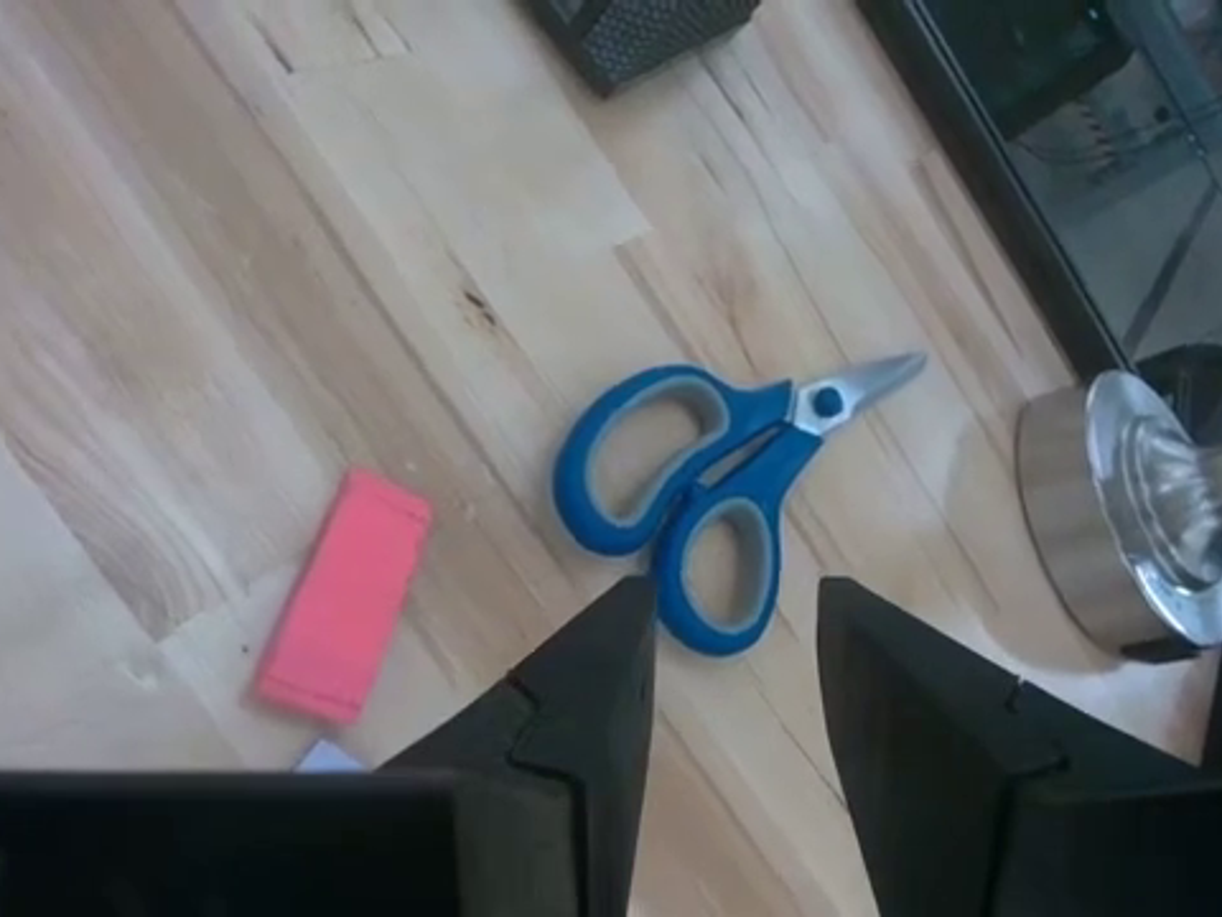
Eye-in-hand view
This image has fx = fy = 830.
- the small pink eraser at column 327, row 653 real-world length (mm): 47
